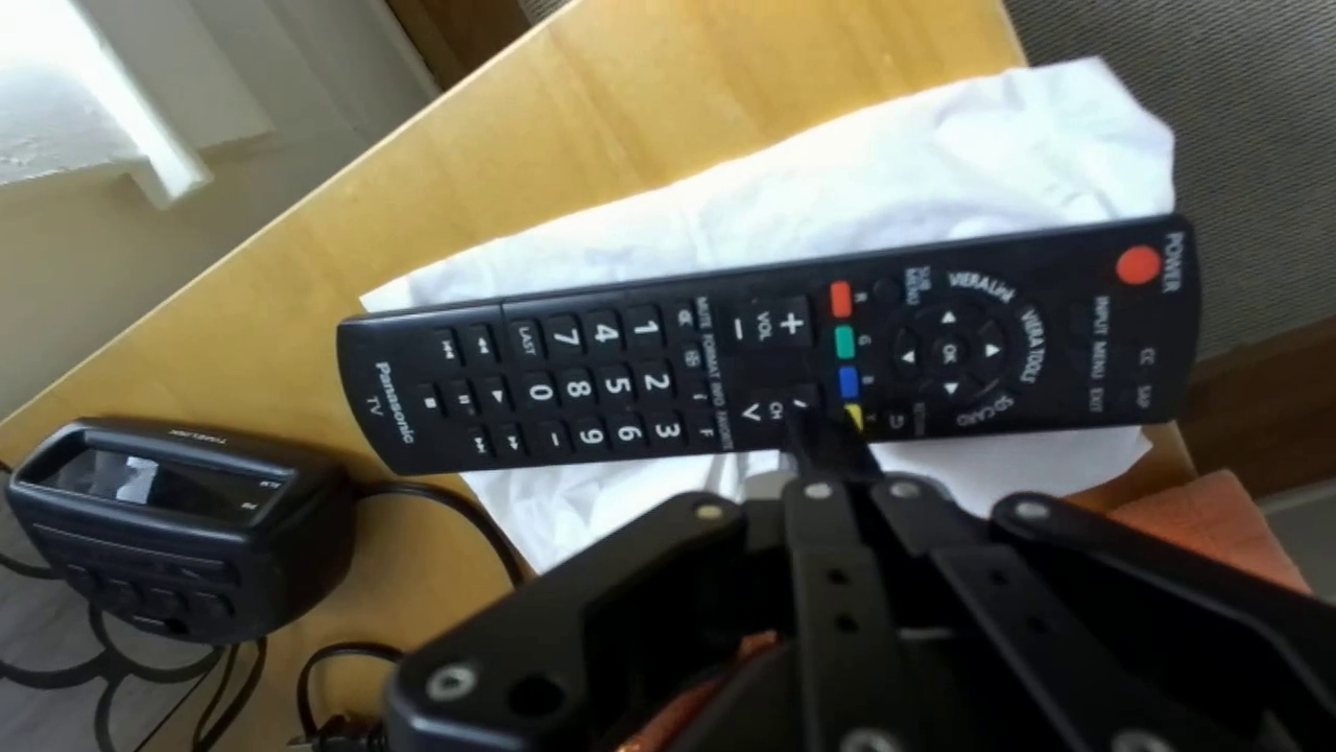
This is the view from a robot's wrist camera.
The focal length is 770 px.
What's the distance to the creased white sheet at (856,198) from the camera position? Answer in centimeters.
18.6
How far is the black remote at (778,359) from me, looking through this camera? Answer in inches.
7.4
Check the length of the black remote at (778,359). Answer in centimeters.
21.4
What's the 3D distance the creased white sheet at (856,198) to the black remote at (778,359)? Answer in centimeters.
4.3
